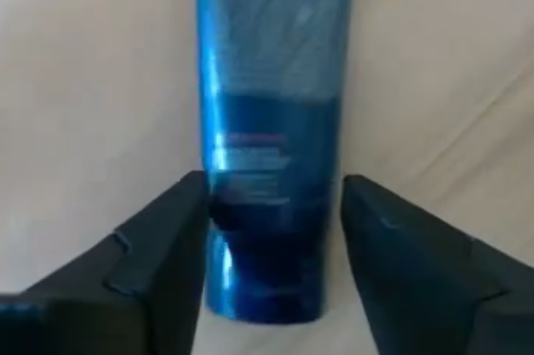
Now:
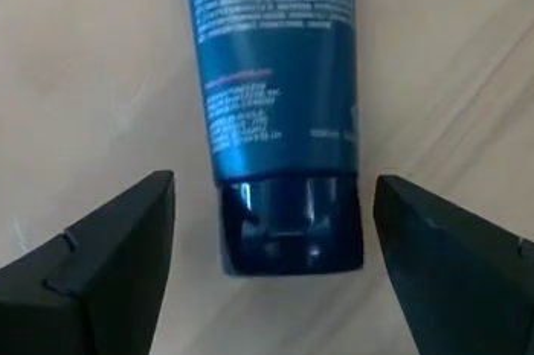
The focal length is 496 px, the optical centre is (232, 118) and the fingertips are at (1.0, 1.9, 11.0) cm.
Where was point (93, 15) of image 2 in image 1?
[103, 36]
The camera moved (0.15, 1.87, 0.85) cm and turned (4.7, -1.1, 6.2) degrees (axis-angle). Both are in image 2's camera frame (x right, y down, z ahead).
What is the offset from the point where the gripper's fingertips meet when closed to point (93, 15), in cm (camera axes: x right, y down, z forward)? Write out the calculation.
In image 1: (103, 36)
Lens distortion: small
Corrected for the turn = (103, 36) rotated by (-4.7, 1.1, -6.2) degrees = (108, 91)
Shift in y = 91 - 15 = 76 px
Pixels from centre = 91 - 118 = -27 px
Depth = (focal length * move down - pixels from centre * move ahead) / shift = (496 * 1.87 - (-27) * 0.85) / 76 = (927.52 - (-22.95)) / 76 = 950.47 / 76 = 12.5 cm
Right of the camera = (x - centre x) * depth / focal length = (93 - 232) * 12.5 / 496 = -3.5 cm
Down from the camera = (y - centre y) * depth / focal length = (15 - 118) * 12.5 / 496 = -2.6 cm
From the fingertips = (right, down, depth) - fingertips = (-3.5, -2.6, 12.5) - (1.0, 1.9, 11.0) = (-4.5, -4.5, 1.5) cm
Between the fingers? no
